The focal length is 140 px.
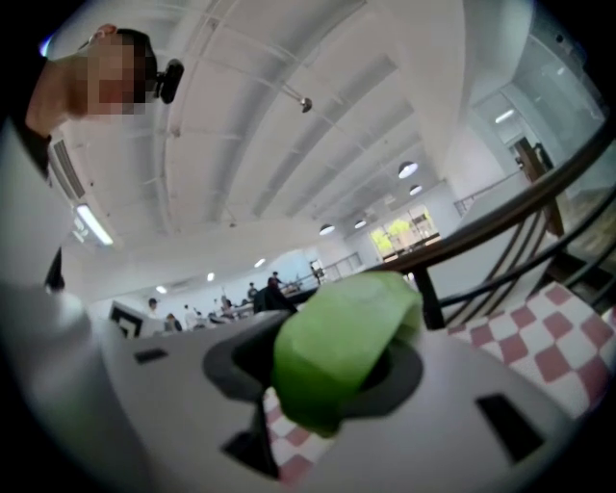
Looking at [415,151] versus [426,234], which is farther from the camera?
[426,234]

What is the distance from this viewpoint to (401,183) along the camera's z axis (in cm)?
574.6

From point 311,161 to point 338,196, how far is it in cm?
261.9

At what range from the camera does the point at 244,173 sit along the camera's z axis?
10.179ft

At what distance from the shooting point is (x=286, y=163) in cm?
350.1

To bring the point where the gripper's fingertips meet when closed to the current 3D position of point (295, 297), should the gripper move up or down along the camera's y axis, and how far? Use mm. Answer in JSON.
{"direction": "down", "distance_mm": 325}

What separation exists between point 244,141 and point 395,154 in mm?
4854

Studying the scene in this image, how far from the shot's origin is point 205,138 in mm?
1789

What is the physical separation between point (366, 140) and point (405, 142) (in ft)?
5.593

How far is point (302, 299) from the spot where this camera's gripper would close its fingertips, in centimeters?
89.9

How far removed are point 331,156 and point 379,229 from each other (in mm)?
4260

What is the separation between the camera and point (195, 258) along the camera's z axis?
3.466 m

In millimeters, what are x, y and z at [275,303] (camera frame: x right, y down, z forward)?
(-192, 320, 715)

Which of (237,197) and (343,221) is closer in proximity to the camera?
(237,197)

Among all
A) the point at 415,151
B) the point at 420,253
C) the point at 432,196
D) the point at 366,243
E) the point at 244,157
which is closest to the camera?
the point at 420,253

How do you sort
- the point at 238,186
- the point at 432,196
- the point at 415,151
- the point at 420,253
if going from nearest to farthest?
the point at 420,253
the point at 238,186
the point at 415,151
the point at 432,196

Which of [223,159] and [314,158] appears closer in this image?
[223,159]

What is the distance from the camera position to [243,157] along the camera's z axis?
2.361 m

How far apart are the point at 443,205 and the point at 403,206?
1745 mm

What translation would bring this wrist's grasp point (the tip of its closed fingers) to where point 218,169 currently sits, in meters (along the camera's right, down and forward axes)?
(-1.960, -1.593, 2.450)

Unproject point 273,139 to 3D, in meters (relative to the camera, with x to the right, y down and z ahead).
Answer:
(-0.807, -2.179, 2.607)

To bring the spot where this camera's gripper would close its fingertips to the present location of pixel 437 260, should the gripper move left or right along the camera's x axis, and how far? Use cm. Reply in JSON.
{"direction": "right", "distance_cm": 44.5}

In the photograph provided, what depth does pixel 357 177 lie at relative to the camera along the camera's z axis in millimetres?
5118

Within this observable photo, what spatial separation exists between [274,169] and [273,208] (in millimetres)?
1719

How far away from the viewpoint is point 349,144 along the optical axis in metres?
3.589

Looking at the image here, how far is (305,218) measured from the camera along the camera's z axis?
6.387 m

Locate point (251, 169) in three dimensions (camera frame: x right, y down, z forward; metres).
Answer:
(-1.450, -1.748, 3.105)
